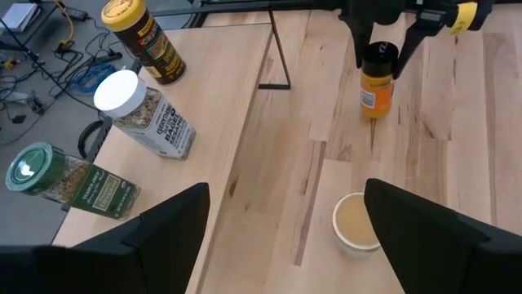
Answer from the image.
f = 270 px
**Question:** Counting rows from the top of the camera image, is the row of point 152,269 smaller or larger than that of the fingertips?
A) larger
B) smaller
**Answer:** A

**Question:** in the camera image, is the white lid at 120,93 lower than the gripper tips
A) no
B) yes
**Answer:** A

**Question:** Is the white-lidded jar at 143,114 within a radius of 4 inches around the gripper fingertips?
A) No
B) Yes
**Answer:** A

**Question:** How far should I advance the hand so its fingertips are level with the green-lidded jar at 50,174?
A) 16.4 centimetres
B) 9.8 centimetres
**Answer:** B

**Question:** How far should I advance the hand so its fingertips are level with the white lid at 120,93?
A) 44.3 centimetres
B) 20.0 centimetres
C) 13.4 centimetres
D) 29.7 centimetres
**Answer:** C

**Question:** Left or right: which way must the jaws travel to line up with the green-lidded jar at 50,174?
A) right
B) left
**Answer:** B

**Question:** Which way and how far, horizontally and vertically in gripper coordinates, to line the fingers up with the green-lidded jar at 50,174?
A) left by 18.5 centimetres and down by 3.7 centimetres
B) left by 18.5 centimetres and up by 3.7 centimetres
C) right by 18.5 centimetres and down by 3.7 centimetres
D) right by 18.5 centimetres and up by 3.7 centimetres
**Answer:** A

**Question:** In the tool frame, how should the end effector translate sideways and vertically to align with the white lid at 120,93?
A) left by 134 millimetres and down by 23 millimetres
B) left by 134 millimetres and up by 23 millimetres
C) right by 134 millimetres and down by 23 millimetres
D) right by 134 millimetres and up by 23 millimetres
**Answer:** B

